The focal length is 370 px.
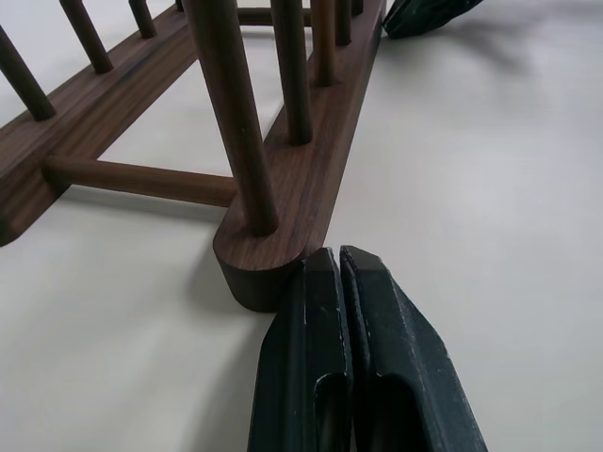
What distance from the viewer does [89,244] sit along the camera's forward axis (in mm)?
124

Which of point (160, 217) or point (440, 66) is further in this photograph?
point (440, 66)

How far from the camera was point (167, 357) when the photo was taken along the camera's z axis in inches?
3.81

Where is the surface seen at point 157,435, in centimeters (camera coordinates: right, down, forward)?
(-3.3, 4.8, 8.4)

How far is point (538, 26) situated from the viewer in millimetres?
219

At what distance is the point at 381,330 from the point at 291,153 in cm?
6.8

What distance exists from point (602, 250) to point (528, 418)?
62 millimetres

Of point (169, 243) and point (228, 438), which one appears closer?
point (228, 438)

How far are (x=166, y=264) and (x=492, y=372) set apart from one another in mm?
96

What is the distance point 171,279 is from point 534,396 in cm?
10.1

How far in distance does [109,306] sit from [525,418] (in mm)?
111

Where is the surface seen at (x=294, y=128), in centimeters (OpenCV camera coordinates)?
(-0.2, -3.1, 11.6)

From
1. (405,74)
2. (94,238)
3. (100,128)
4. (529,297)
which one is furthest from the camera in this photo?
(405,74)

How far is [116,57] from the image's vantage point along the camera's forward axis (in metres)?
0.184

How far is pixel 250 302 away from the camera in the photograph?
99mm

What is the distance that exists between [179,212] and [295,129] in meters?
0.049

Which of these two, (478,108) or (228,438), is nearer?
(228,438)

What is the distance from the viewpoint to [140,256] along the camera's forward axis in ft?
0.390

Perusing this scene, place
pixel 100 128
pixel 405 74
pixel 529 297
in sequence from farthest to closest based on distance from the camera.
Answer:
pixel 405 74
pixel 100 128
pixel 529 297

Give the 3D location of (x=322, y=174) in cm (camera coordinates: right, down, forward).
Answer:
(0.6, -1.6, 10.9)

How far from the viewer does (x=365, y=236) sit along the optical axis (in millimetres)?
120

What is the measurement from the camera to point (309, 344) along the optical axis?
0.204ft

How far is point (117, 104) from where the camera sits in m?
0.163
